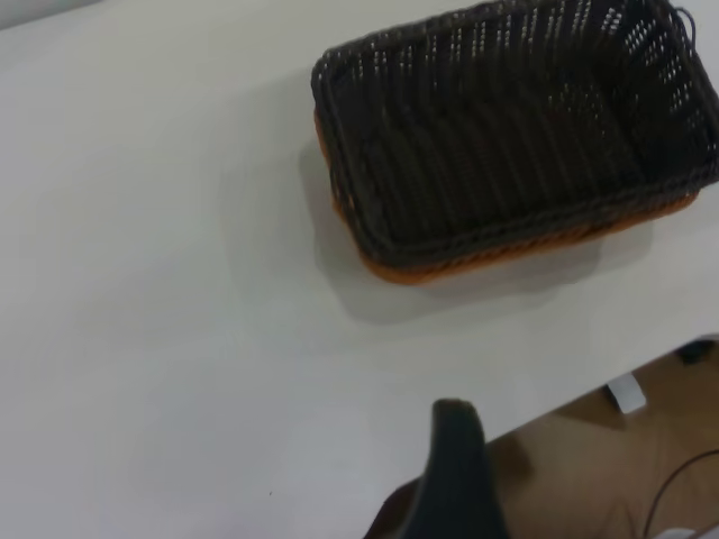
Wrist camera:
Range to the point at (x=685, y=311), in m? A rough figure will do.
I'd say 0.59 meters.
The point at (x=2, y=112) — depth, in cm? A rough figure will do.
Approximately 64 centimeters.
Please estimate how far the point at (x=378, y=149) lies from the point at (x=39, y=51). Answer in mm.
My estimate is 344 millimeters.
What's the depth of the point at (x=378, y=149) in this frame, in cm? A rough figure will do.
Close to 62 centimeters.
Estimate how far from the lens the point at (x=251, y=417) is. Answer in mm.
The depth is 540 millimeters.
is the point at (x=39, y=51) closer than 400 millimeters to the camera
nope
